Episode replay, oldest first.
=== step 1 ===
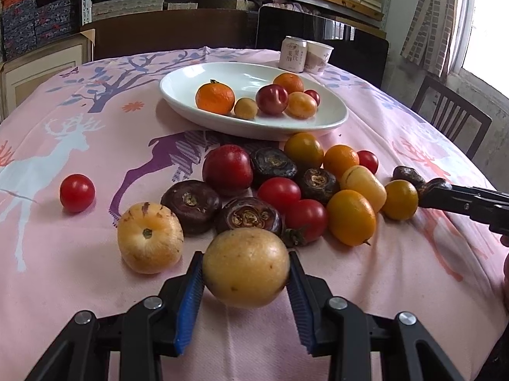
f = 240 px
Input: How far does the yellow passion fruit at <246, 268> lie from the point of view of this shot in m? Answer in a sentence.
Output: From where the picture was taken, the yellow passion fruit at <246, 268> is about 0.094 metres away.
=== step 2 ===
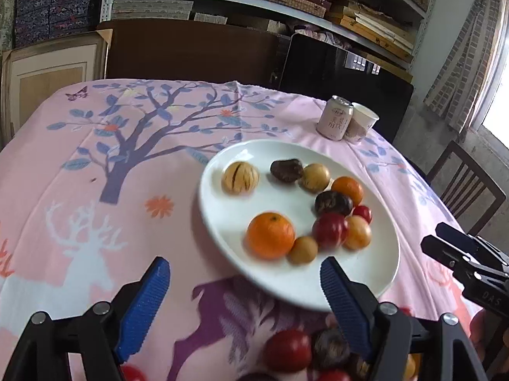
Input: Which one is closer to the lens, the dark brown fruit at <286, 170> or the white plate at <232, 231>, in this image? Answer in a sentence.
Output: Comparing the dark brown fruit at <286, 170> with the white plate at <232, 231>, the nearer to the camera is the white plate.
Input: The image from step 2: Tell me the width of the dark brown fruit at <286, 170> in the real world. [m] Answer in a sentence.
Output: The real-world width of the dark brown fruit at <286, 170> is close to 0.045 metres.
